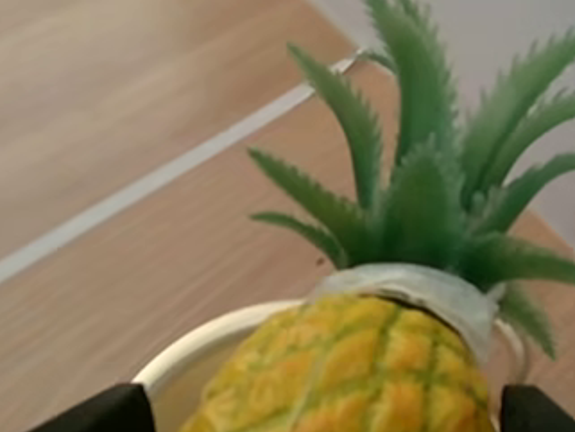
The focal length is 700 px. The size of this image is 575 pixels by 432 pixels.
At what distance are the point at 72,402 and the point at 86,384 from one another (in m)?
0.01

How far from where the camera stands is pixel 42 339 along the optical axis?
1.250 ft

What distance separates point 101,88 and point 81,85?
0.01m

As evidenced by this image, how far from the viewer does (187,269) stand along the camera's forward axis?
1.287 feet

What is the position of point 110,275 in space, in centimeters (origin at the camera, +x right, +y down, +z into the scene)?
(-9.4, 3.2, 39.7)

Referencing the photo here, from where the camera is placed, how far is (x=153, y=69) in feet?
1.55

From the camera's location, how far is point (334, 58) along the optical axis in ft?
1.51

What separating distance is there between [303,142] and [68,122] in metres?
0.15

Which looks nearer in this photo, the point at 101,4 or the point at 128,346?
the point at 128,346

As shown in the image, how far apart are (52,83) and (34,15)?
2.66 inches

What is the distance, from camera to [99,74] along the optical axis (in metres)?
0.47

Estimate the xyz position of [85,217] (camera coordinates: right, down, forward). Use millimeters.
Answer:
(-112, 1, 417)

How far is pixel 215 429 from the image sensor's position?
10.3 centimetres

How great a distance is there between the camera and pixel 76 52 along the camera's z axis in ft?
1.59

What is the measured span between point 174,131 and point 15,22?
0.15 metres

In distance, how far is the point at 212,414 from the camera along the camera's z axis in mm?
106

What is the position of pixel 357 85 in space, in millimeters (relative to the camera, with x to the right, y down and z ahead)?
(46, -84, 446)

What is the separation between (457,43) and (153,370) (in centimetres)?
23.2

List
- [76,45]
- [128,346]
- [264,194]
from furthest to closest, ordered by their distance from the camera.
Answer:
[76,45], [264,194], [128,346]

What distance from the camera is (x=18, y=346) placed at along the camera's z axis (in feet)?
1.25

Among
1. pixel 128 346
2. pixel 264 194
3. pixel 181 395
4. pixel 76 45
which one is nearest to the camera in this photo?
pixel 181 395

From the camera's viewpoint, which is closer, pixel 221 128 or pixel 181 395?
pixel 181 395

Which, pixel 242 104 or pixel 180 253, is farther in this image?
pixel 242 104
